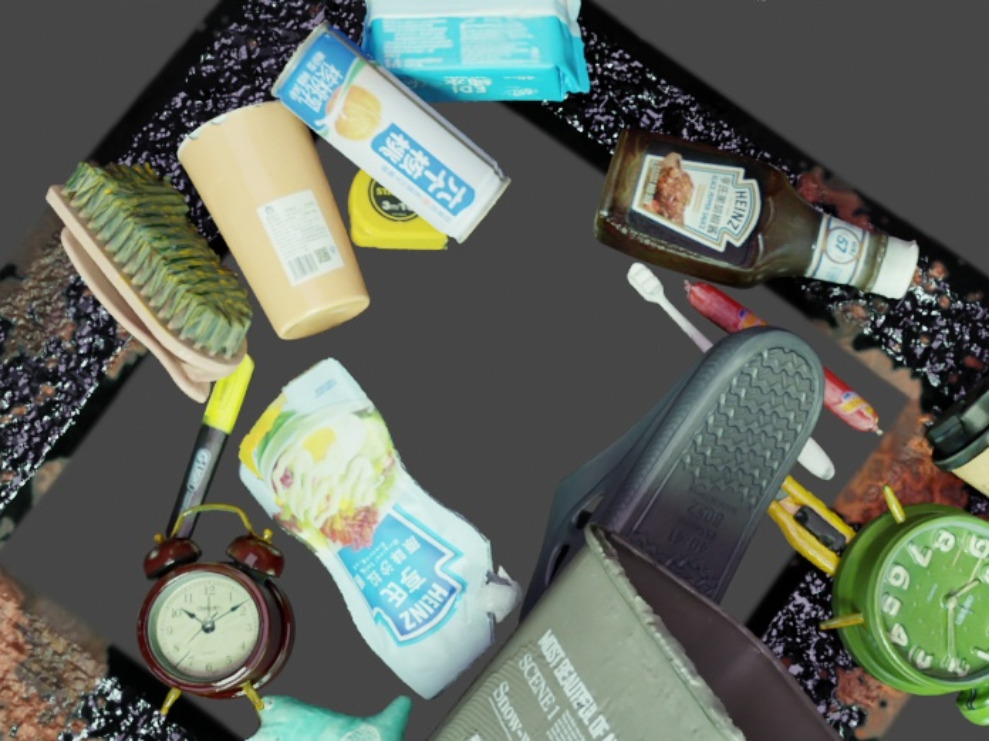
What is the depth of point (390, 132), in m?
0.73
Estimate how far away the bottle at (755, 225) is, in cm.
80.1
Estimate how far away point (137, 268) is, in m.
0.74
